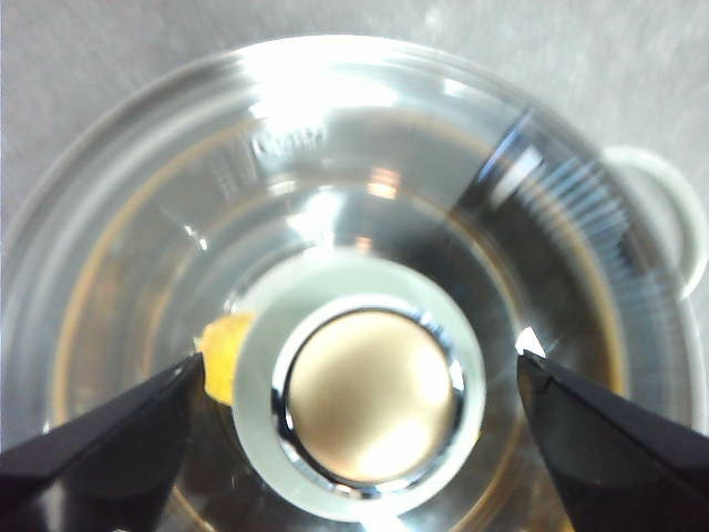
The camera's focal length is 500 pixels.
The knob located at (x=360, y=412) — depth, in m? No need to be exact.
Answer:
0.12 m.
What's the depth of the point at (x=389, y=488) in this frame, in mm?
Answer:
124 mm.
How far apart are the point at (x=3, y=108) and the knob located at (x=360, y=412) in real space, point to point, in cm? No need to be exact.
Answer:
33 cm.
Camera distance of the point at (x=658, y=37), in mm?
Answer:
366 mm.
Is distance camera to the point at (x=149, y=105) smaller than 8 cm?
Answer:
No.
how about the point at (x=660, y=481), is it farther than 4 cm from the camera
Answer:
Yes.
